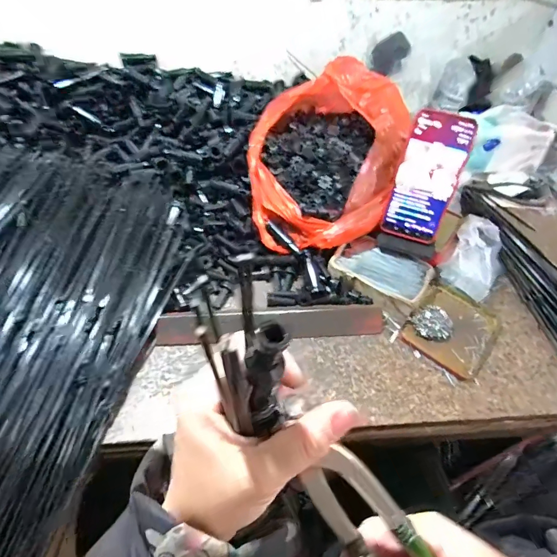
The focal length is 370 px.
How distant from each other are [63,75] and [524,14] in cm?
87.0

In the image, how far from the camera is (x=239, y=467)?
0.176m

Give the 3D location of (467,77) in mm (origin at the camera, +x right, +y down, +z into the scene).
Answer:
(340, -362, 673)

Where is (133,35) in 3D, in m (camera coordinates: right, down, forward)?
(-0.290, -0.486, 0.747)

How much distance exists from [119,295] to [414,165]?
41.5cm

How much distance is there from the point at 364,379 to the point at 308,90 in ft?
1.390

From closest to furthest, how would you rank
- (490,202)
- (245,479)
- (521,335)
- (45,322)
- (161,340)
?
1. (245,479)
2. (45,322)
3. (161,340)
4. (521,335)
5. (490,202)

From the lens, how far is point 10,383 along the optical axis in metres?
0.376

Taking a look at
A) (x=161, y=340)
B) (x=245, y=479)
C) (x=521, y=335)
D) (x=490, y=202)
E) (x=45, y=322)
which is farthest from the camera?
(x=490, y=202)

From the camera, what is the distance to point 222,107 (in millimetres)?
676

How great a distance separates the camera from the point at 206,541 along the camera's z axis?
0.172m

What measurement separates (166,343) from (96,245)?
6.12 inches

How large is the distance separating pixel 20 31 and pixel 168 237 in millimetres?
528

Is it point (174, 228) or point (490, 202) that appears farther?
point (490, 202)

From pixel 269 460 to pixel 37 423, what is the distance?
12.20 inches

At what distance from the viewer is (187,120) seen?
67.6cm

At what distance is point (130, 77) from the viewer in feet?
2.220

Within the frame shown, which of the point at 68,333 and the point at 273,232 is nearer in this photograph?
the point at 68,333

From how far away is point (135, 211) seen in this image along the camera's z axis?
1.703ft

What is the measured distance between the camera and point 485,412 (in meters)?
0.435

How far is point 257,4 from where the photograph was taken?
734mm

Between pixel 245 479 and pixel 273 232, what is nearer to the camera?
pixel 245 479

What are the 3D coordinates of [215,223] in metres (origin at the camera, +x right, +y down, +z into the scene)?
(-0.093, -0.080, 0.548)
